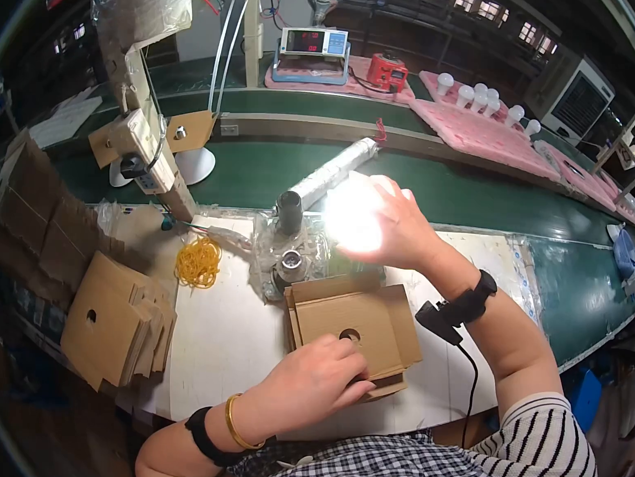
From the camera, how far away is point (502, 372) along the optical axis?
21.6cm

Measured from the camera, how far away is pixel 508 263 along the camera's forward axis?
48.3 centimetres

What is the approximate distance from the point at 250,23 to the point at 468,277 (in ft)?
2.875

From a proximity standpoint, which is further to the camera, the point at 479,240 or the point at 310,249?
the point at 479,240

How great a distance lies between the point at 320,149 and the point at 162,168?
15.87 inches

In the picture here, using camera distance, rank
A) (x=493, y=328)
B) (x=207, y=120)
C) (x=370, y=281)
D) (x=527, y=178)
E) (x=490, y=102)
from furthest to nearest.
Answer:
(x=490, y=102), (x=527, y=178), (x=207, y=120), (x=370, y=281), (x=493, y=328)

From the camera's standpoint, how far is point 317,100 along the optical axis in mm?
762

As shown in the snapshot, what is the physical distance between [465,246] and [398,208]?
306 millimetres

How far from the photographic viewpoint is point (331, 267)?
1.380ft

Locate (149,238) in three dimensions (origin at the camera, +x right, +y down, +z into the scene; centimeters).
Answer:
(-35.9, 0.1, 44.7)

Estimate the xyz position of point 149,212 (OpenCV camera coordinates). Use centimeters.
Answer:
(-37.7, -5.5, 46.8)

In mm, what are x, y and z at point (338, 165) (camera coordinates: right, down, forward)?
(43, -155, 516)

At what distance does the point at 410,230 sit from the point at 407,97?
71.3 centimetres

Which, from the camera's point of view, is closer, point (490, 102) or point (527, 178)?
point (527, 178)

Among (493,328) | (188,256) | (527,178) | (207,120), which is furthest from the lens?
(527,178)

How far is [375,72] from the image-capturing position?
0.721 meters

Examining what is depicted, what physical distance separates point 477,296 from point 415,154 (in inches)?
18.98

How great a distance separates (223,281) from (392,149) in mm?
511

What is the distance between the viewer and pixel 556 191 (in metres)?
0.640

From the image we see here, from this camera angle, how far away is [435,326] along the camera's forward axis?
0.928 ft

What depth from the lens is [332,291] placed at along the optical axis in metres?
0.315

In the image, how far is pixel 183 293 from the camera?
0.396 m

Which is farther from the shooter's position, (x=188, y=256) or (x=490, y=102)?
(x=490, y=102)
